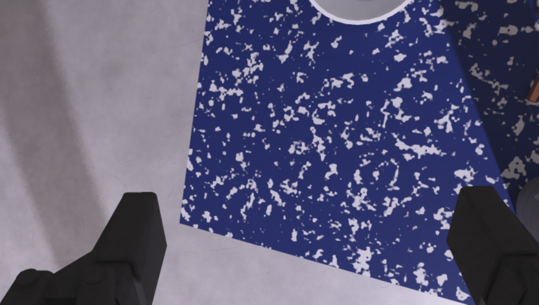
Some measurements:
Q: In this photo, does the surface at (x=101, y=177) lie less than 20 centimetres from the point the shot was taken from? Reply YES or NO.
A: NO
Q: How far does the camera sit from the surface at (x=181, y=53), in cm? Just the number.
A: 42.9
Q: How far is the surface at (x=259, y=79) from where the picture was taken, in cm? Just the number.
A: 40.2
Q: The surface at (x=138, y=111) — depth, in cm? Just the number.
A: 45.1
